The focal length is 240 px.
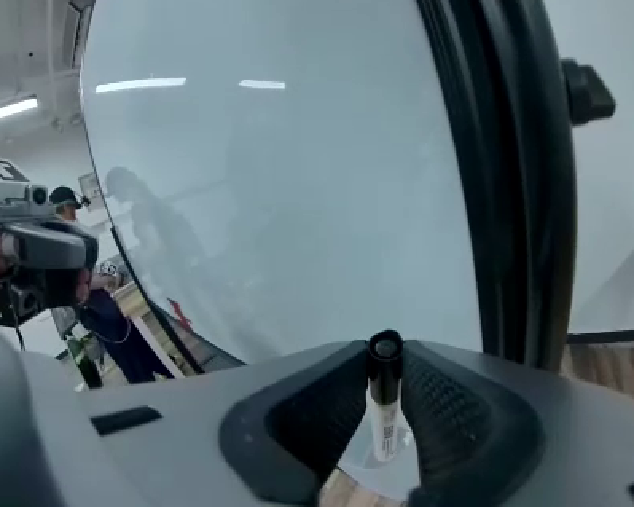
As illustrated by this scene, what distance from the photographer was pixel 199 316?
442 millimetres

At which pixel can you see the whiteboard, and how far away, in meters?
(266, 142), 0.141 meters

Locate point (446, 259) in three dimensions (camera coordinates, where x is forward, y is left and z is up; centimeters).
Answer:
(10.1, -6.0, -0.4)

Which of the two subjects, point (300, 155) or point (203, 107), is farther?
point (203, 107)

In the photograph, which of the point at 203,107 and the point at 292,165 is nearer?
the point at 292,165

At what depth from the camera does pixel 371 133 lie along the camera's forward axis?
0.317ft

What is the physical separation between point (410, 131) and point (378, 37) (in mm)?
43

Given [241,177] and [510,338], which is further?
[241,177]

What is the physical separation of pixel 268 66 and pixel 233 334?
0.339 metres

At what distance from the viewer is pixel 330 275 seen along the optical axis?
0.158 metres

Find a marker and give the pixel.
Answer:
(383,434)

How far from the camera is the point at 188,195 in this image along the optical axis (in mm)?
243

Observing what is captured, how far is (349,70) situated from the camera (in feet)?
0.292

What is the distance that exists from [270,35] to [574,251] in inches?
6.96

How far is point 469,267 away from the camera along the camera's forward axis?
0.096 meters

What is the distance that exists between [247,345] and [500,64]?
37.7cm

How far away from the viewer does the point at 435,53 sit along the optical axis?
0.203ft

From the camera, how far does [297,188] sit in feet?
0.464

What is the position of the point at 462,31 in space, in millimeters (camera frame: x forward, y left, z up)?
(50, -44, 75)
